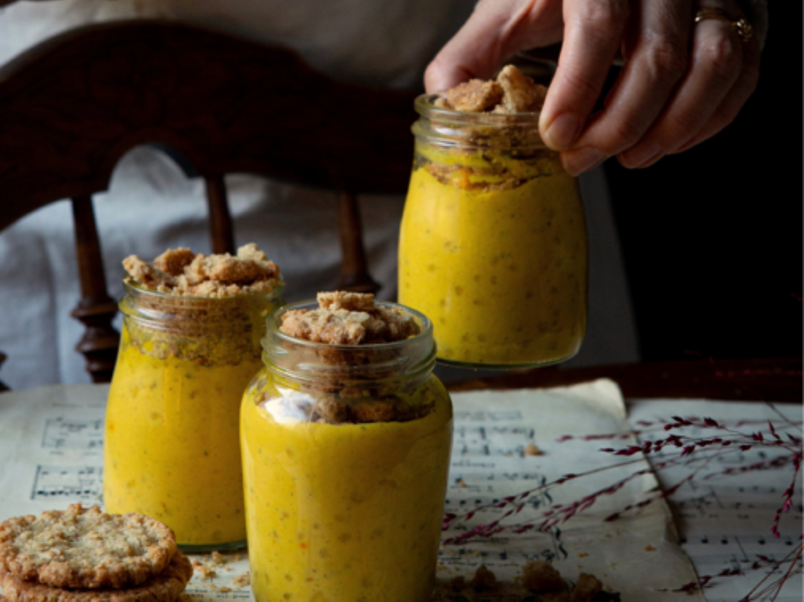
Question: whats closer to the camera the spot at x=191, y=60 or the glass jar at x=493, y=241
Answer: glass jar at x=493, y=241

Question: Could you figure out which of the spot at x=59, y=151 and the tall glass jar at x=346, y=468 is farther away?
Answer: spot at x=59, y=151

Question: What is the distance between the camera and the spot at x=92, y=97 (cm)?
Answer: 70.4

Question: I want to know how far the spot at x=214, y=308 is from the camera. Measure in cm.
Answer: 51.2

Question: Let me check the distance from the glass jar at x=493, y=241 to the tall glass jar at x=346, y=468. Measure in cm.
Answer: 10.7

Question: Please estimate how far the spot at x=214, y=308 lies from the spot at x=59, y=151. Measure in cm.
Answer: 20.6

